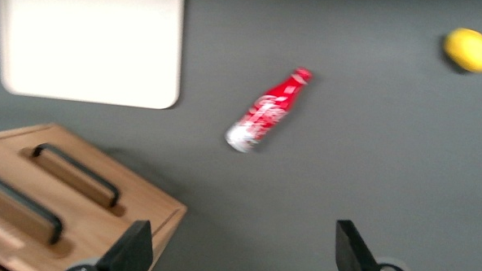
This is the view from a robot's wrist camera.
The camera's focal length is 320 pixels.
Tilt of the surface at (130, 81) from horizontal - 0°
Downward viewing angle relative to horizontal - 75°
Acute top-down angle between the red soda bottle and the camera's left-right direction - 47°
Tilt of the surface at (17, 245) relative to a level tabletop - 89°
